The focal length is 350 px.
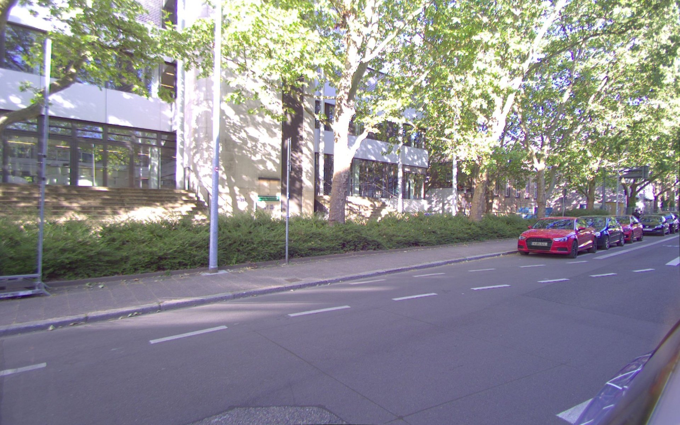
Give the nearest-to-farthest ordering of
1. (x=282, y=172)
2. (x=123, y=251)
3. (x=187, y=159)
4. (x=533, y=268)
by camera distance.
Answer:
(x=123, y=251) → (x=533, y=268) → (x=187, y=159) → (x=282, y=172)

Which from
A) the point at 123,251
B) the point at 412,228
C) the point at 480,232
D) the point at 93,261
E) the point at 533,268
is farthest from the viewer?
the point at 480,232

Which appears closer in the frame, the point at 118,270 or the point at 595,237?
the point at 118,270

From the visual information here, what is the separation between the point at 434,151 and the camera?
4339 cm

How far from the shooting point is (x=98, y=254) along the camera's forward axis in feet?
22.9

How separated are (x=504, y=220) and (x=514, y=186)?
3728 centimetres

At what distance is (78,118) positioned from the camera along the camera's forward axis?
16905mm

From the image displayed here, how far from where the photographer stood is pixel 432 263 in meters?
10.3

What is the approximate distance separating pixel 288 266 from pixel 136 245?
3.40 meters

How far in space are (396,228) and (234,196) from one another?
26.8 ft

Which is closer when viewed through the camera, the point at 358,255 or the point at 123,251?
the point at 123,251

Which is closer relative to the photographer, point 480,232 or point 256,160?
point 480,232

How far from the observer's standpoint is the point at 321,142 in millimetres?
21431

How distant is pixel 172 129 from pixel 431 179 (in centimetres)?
3818

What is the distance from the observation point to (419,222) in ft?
49.2

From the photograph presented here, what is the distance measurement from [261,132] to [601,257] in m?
14.9

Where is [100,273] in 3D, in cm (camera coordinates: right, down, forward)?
(-457, 121, 684)

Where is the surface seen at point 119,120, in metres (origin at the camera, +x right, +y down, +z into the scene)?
(-11.04, -4.30, 17.98)

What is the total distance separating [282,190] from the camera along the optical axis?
1862cm

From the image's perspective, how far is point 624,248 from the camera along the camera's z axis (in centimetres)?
1473

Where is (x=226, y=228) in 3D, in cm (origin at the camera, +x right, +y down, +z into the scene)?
(-304, 55, 980)

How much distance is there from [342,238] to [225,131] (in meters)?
9.10

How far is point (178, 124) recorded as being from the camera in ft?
53.1
